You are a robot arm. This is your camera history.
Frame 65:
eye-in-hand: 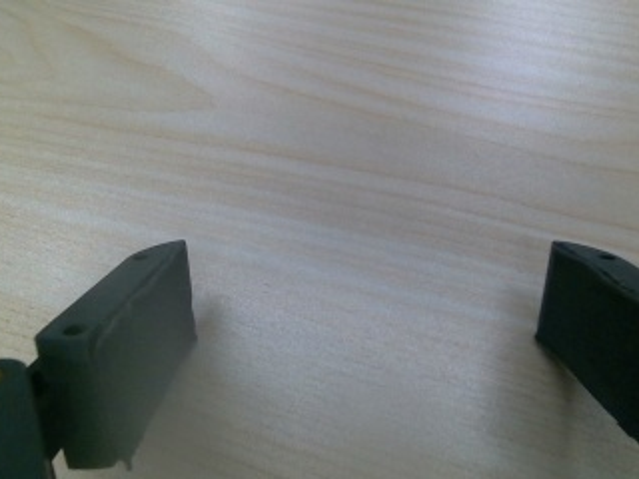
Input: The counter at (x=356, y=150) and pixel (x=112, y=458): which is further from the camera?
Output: The counter at (x=356, y=150)
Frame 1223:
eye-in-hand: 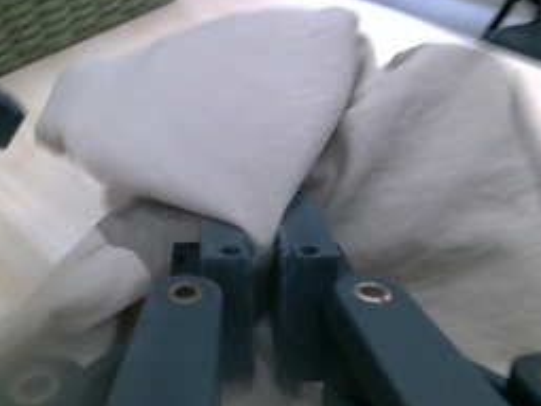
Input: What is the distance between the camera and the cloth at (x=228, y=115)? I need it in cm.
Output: 11.5 cm
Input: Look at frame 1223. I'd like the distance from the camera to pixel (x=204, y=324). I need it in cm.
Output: 6.3 cm
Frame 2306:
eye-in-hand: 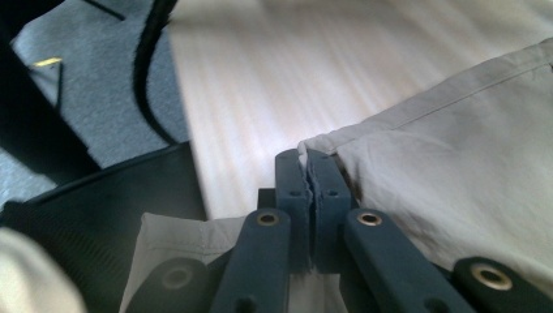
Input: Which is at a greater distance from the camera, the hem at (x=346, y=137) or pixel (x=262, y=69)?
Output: Pixel (x=262, y=69)
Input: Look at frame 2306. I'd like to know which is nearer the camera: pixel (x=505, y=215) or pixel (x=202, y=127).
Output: Pixel (x=505, y=215)
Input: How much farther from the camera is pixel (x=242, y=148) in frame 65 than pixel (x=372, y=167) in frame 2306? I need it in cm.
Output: 2.8 cm
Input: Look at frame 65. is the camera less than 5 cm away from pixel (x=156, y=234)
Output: No
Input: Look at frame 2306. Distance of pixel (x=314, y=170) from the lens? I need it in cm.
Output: 8.9 cm
